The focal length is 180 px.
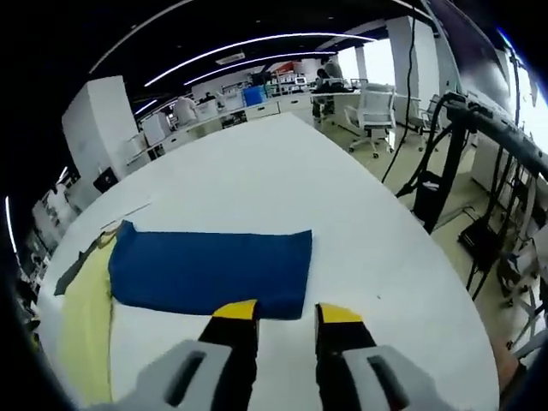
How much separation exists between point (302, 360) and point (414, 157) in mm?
2525

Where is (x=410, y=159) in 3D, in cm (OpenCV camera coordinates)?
(155.3, -72.3, 173.4)

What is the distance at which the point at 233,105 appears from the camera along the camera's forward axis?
189.2 centimetres

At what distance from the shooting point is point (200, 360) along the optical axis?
47 mm

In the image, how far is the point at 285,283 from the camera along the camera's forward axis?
14.5cm

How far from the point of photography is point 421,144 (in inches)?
80.77

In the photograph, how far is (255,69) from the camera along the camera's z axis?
4582 millimetres

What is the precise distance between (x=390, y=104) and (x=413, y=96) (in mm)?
1561

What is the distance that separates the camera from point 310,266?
0.15 m

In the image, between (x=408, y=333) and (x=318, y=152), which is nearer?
(x=408, y=333)

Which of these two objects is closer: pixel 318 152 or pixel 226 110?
pixel 318 152

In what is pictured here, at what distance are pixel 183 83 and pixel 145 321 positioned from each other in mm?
7226

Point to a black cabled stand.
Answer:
(445, 171)

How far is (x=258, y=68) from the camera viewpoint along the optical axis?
14.972 feet

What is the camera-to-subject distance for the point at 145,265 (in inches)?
7.61

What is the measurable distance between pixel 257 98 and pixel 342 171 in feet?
7.23

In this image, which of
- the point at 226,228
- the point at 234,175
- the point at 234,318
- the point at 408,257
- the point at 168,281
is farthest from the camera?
the point at 234,175

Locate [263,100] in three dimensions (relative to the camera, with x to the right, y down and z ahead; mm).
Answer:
(-269, -1530, 1968)
